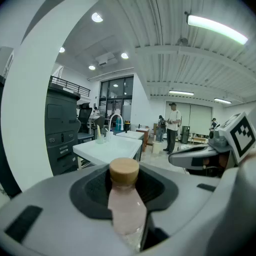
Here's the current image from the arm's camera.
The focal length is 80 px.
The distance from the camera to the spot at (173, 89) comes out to 3.09 m.
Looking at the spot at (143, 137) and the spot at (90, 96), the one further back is the spot at (90, 96).
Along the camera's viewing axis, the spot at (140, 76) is 2.27 m out.
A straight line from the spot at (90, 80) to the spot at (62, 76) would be 2.54 m long.
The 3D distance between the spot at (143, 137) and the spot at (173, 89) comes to 3.09 m.
